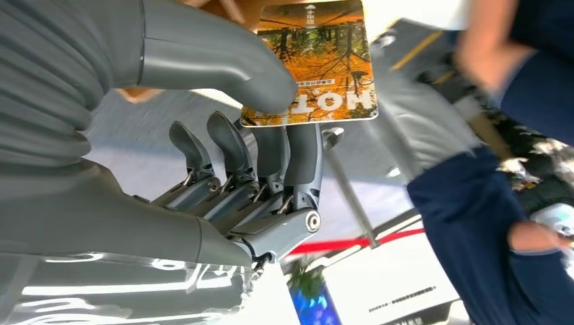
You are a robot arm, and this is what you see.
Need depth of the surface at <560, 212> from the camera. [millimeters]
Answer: 1044 millimetres
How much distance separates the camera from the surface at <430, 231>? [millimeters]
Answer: 913 millimetres
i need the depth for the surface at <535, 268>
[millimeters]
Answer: 685 millimetres
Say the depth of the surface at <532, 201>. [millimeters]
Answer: 1113 millimetres
